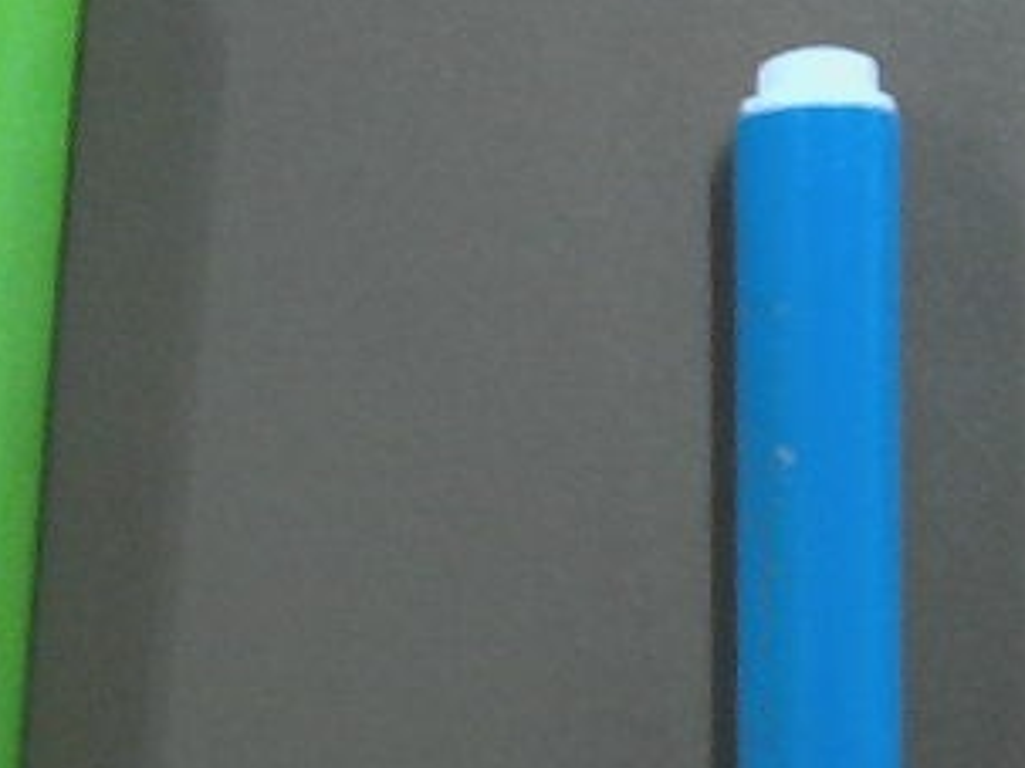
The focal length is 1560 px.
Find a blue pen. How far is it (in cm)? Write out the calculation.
Position in the image: (823, 130)
Endpoints: (740, 584), (899, 583)
Apparent size = √((899 - 740)² + (584 - 583)²) = 159 px
True size ≈ 1.3 cm
Depth = focal length · true size / apparent size = 1560 · 1.3 / 159 = 12.8 cm
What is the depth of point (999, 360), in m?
0.151
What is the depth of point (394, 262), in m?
0.151
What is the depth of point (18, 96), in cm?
13.9
